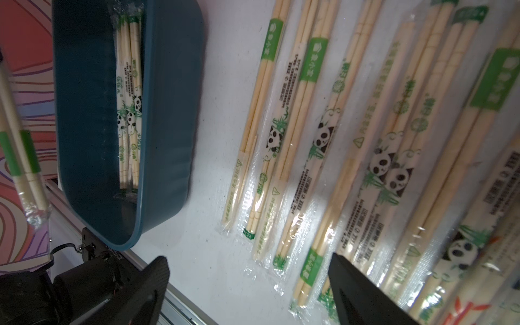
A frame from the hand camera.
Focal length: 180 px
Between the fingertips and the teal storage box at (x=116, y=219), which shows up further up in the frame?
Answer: the teal storage box at (x=116, y=219)
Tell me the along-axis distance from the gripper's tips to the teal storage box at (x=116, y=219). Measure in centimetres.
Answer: 9.2 centimetres
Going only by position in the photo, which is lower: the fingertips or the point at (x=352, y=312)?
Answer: the point at (x=352, y=312)
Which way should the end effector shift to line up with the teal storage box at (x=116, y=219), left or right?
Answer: left
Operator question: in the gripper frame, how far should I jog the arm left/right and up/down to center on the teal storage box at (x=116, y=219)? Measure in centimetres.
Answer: 15.4 centimetres to the left and 5.7 centimetres down
